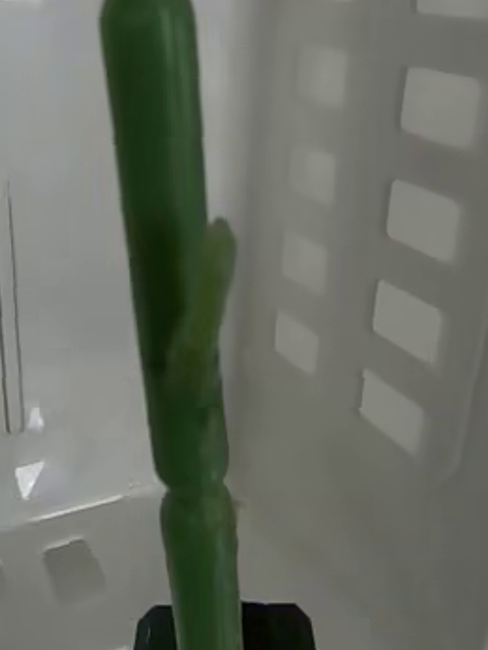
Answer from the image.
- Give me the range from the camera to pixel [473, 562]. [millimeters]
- 171 millimeters
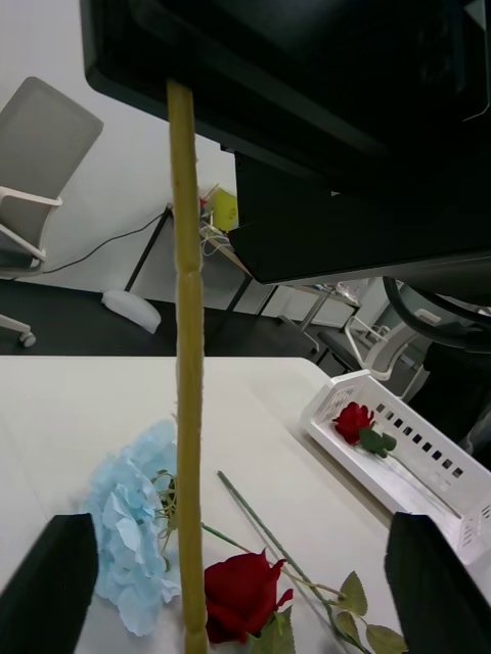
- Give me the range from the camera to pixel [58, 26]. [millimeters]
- 1532 millimeters
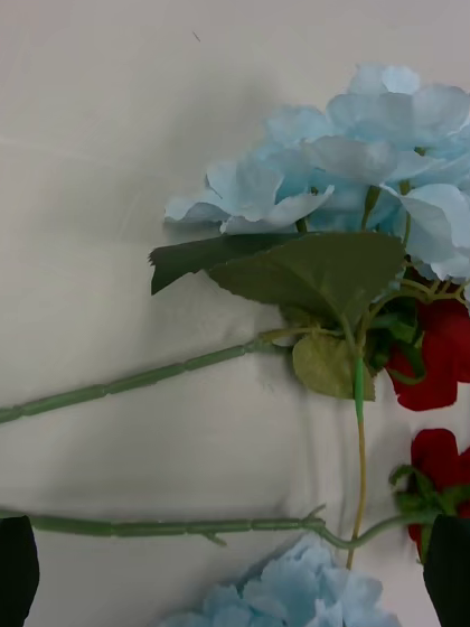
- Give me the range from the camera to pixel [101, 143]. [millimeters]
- 175 millimeters
